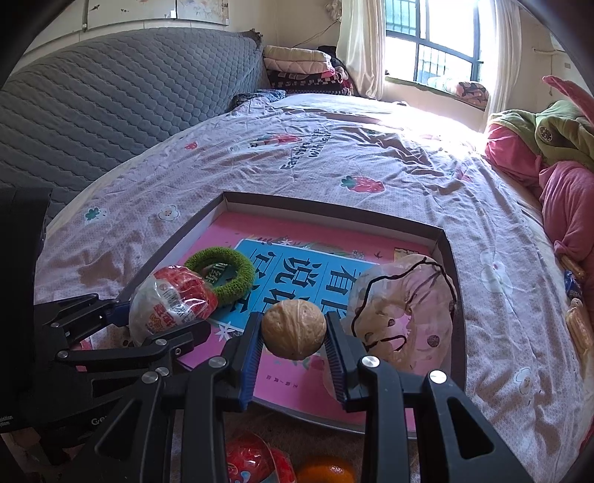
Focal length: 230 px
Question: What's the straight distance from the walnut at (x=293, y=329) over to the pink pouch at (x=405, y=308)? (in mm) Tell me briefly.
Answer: About 87 mm, straight-line.

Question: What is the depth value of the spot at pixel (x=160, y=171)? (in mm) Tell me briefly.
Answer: 428 mm.

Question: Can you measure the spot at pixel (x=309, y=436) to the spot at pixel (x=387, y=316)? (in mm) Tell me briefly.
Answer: 102 mm or so.

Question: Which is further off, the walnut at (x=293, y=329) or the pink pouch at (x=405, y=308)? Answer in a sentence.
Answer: That's the pink pouch.

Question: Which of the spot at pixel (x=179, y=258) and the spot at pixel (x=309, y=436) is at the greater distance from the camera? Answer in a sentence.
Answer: It would be the spot at pixel (x=179, y=258).

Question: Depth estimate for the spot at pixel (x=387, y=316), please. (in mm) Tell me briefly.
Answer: 148 mm, roughly.

